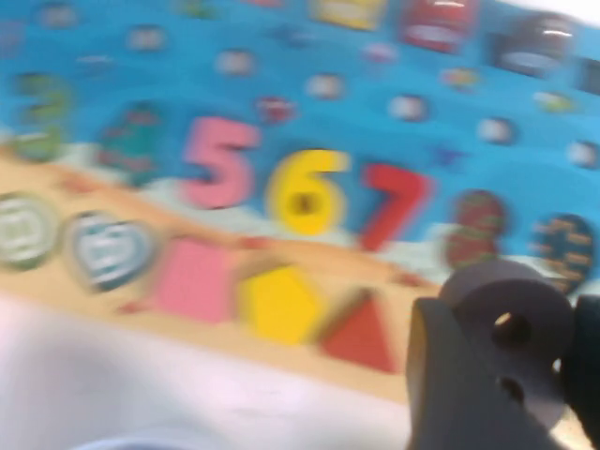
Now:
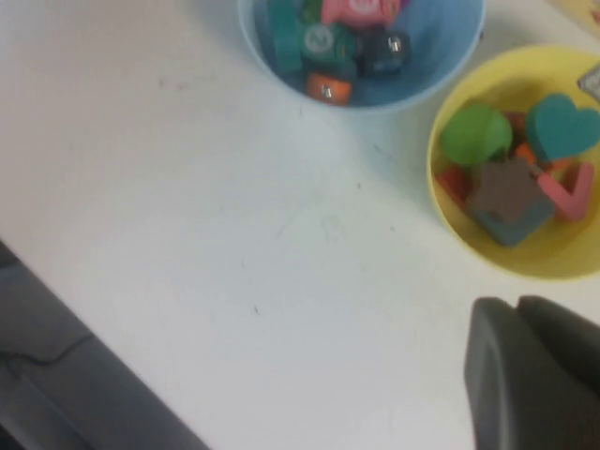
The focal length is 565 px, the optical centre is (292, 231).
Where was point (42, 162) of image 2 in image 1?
out of view
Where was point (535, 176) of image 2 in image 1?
out of view
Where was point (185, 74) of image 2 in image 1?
out of view
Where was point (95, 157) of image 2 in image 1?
out of view
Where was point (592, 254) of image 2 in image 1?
out of view
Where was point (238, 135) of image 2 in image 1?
out of view
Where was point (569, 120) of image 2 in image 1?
out of view
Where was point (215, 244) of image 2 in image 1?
out of view
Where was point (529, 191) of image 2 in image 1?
out of view
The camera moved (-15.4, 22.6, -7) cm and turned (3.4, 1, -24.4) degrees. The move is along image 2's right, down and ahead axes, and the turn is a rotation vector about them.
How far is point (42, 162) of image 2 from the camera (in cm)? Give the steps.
Match in image 1: out of view, so can't triangulate
Depth by eye ≈ 32.8 cm
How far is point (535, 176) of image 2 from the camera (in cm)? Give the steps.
Match in image 1: out of view, so can't triangulate
Depth by eye ≈ 30.4 cm
